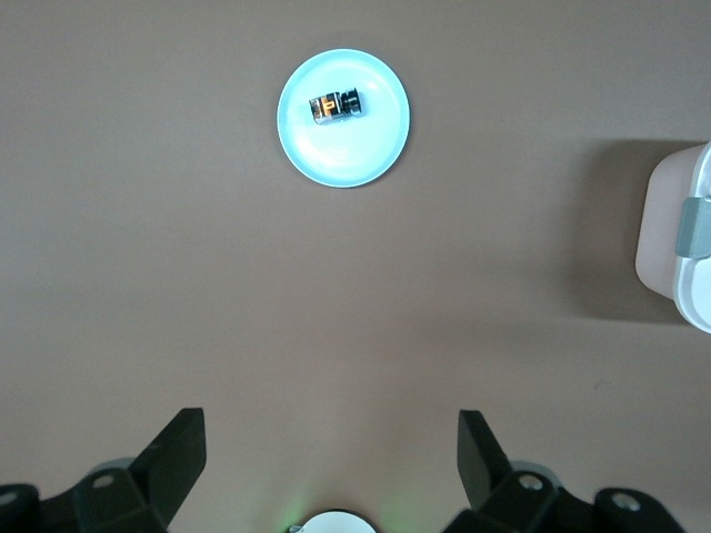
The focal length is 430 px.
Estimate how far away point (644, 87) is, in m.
0.576
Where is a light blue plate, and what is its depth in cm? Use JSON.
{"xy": [347, 152], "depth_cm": 61.8}
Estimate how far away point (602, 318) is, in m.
0.634
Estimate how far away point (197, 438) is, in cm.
14.4
